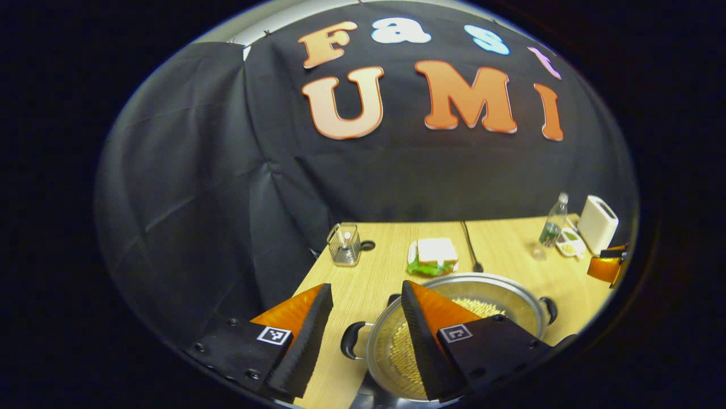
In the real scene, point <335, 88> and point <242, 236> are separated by 72 cm, point to point.
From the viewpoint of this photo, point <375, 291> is 42 cm away.
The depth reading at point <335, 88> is 51 cm.
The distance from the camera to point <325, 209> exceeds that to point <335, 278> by 39 cm.
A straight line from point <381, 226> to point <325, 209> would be 31 cm long.
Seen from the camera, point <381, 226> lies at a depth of 71 cm.
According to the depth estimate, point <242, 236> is 59 cm from the camera.
